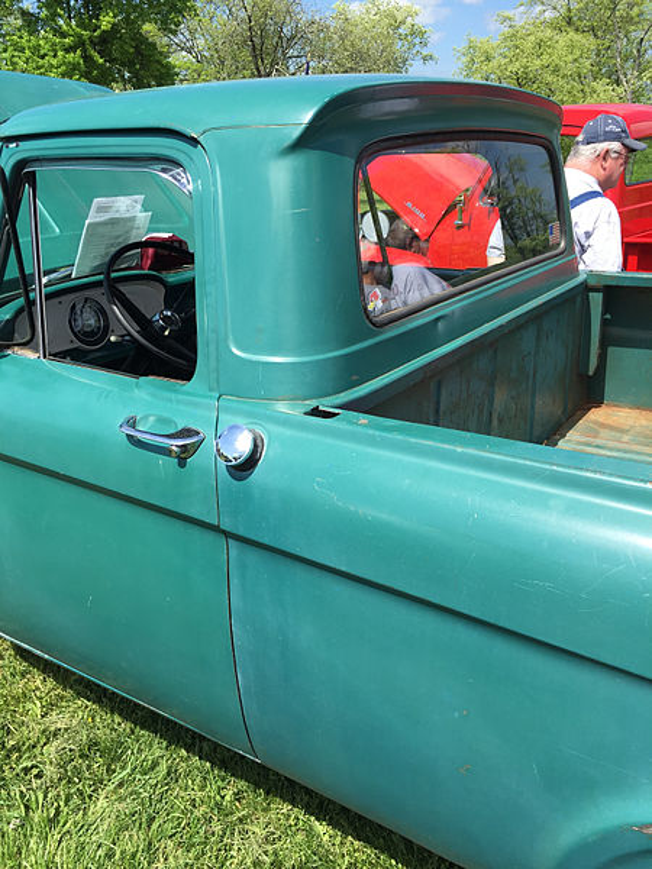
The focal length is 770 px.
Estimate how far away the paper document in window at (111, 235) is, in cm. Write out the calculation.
Edges: (142, 195), (72, 277)
True size: about 30.6 cm
Size in the image = sqrt((142 - 72)^2 + (277 - 195)^2) = 108 px
Distance = focal length * true size / size in the image = 770 * 30.6 / 108 = 218.2 cm
